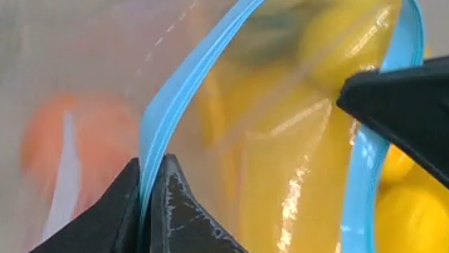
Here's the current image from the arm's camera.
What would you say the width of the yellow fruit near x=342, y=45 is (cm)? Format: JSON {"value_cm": 4}
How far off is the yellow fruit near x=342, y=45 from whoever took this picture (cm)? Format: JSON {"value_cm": 20}
